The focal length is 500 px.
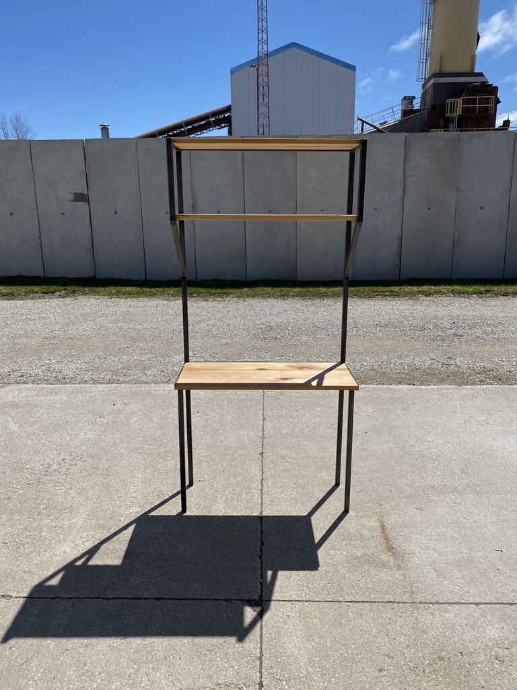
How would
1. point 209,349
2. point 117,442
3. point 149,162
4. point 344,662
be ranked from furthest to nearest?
point 149,162 > point 209,349 > point 117,442 > point 344,662

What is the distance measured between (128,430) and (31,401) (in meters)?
1.14

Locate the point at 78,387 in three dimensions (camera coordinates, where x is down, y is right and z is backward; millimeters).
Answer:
(392, -1677, -4629)

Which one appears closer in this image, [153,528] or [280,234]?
[153,528]

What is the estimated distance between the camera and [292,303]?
30.3 feet

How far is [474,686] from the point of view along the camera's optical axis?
5.70 feet

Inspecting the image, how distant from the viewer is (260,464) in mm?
3266

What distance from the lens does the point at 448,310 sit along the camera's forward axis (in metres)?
8.50

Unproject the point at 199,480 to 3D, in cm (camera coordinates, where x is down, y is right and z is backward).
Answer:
(85, -37, -312)

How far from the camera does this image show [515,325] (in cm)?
720

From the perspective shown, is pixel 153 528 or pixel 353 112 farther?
pixel 353 112

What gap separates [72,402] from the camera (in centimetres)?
426

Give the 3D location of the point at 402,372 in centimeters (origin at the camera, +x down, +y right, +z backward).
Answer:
(28, 149, -515)

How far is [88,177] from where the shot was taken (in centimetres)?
1130

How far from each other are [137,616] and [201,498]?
0.91 m

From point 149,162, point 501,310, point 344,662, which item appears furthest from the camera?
point 149,162

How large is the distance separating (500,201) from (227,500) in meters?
10.9

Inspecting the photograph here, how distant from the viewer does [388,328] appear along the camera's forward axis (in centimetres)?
716

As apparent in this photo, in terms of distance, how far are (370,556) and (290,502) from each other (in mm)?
604

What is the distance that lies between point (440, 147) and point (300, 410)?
917cm

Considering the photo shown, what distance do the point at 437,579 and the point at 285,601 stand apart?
708 mm

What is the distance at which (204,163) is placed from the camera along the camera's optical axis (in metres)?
11.2

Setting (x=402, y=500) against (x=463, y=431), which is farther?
(x=463, y=431)
